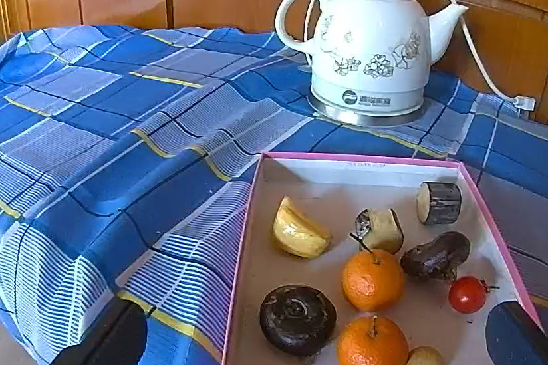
Q: Look at the dark round fruit at pixel <298, 317>: is the dark oblong fruit at pixel <435, 260> to its left or its right in the photo?
A: right
Q: Tell me whether the white floral electric kettle needs to go down or up in the image to reach the small red tomato at pixel <468, 293>.
A: down
Q: Is the dark round fruit at pixel <298, 317> too wide to fit in a gripper that opens to 6 centimeters? Yes or no?
A: no
Q: Someone wants to drag the white floral electric kettle to the small red tomato at pixel <468, 293>. Do they drag it right or left in the picture?
A: right
Q: What vertical direction in the picture is the dark round fruit at pixel <298, 317> from the dark oblong fruit at pixel <435, 260>, up or down?
A: down
Q: Is the white floral electric kettle supposed to come closer to the camera or go farther from the camera to get to the dark oblong fruit at pixel <435, 260>?
A: closer
